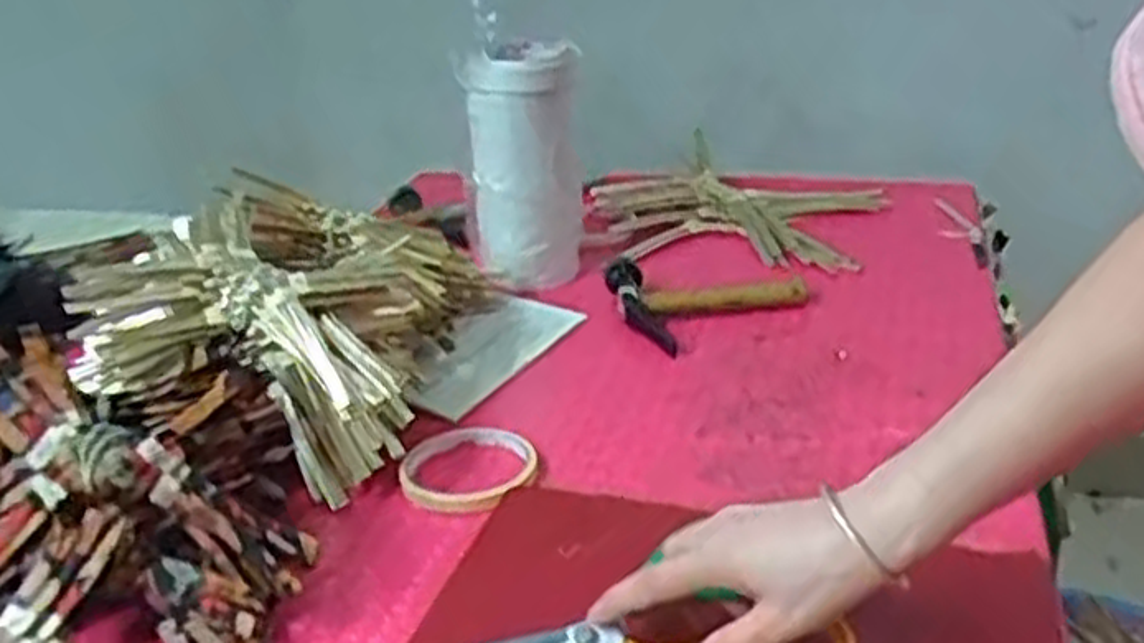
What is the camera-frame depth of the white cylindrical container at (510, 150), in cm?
94.0
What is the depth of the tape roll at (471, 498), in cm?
73.2
